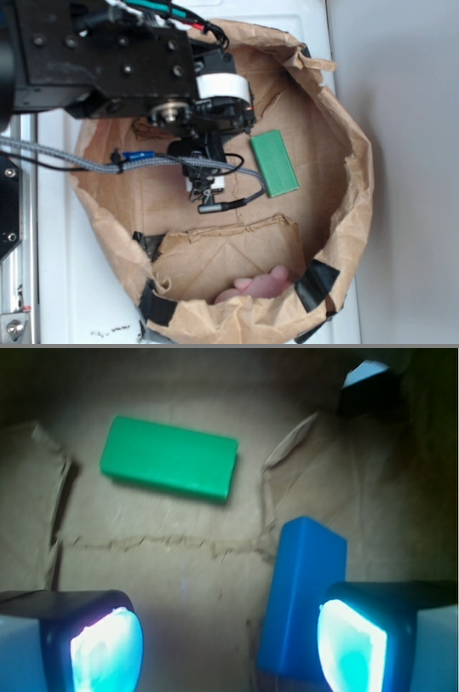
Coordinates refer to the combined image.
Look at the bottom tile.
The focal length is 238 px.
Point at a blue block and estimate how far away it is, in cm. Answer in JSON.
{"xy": [301, 598], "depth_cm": 9.1}
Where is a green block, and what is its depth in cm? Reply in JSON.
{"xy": [169, 457], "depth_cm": 11.1}
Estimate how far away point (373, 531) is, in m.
0.12
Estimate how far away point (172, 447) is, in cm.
11.1
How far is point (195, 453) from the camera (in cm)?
11.1
